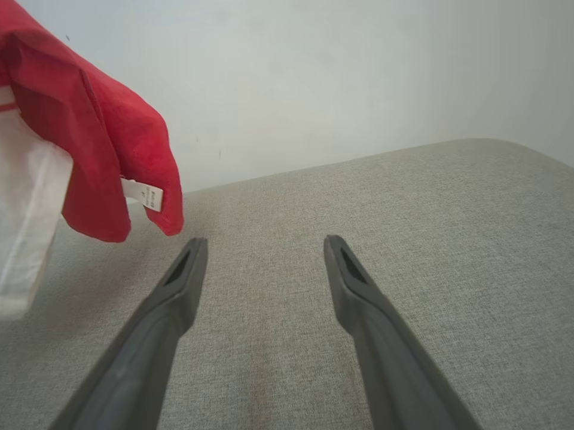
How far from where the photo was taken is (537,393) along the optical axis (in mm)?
142

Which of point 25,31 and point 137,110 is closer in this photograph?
point 25,31

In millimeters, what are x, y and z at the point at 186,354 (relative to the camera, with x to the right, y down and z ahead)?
(-65, 90, 186)

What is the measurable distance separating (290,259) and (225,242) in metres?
0.07

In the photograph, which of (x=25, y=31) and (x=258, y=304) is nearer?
(x=25, y=31)

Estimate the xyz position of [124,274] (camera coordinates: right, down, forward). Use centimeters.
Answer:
(-14.9, 5.5, 26.1)

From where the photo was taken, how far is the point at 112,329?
0.21 meters

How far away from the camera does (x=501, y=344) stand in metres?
0.17

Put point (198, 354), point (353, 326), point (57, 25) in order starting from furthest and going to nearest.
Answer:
point (57, 25), point (198, 354), point (353, 326)

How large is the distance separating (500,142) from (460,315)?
0.35 meters

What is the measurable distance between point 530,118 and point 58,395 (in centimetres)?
76.4

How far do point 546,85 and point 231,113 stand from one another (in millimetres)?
561

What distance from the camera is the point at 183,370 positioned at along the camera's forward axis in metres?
0.18

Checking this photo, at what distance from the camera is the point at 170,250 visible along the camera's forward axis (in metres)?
0.28

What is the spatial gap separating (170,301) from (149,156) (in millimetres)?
161

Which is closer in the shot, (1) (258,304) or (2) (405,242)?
(1) (258,304)

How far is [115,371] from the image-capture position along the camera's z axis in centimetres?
5.6

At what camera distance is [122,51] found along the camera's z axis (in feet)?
1.47

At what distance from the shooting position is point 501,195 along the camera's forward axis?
28.3 centimetres

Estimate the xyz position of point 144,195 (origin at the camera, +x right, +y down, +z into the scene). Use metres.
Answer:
(-0.108, -0.015, 0.218)

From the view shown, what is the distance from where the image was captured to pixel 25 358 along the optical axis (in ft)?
0.66

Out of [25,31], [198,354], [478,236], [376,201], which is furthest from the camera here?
[376,201]

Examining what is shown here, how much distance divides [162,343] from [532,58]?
0.68 metres
